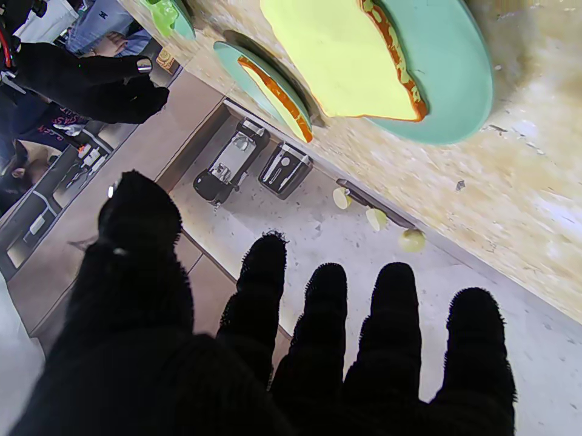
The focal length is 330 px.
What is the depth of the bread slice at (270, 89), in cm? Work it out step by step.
Physical size ≈ 13.9 cm
Endpoints: (245, 57), (311, 140)
Size in the image = sqrt((311 - 245)^2 + (140 - 57)^2) = 106 px
Distance = focal length * physical size / size in the image = 330 * 13.9 / 106 = 43.3 cm
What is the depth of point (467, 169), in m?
0.295
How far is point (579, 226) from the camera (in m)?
0.248
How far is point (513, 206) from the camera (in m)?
0.292
